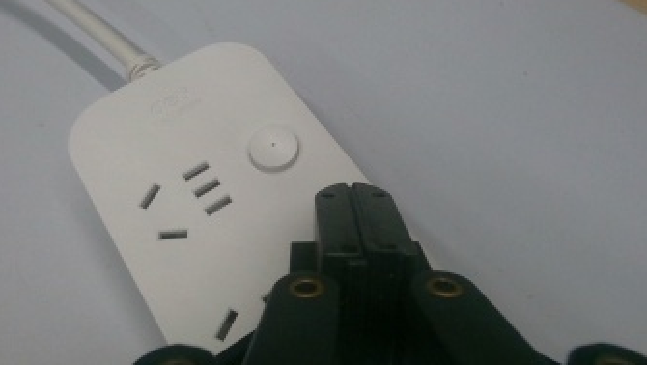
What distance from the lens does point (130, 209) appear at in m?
0.111

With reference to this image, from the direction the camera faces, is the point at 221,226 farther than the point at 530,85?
No

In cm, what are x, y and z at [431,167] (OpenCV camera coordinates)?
(4.0, -0.6, 15.8)

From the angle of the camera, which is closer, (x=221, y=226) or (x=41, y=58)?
(x=221, y=226)

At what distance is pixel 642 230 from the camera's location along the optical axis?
0.151 metres

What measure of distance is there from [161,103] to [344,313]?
89 mm

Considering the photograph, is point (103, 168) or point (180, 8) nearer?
point (103, 168)

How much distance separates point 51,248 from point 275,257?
85 millimetres

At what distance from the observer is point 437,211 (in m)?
0.150

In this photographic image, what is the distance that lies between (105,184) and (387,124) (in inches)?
4.01

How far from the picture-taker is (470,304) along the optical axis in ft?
0.212

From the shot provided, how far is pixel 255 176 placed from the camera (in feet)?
0.386

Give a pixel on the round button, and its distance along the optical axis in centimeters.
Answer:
(273, 145), 12.1 centimeters

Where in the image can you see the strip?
[186, 196]

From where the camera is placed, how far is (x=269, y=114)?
12.7 cm

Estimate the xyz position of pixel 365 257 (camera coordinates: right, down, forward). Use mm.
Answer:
(7, 13, 73)

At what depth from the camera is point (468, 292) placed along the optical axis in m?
0.068

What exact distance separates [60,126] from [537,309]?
18.3cm

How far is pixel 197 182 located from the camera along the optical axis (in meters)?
0.116
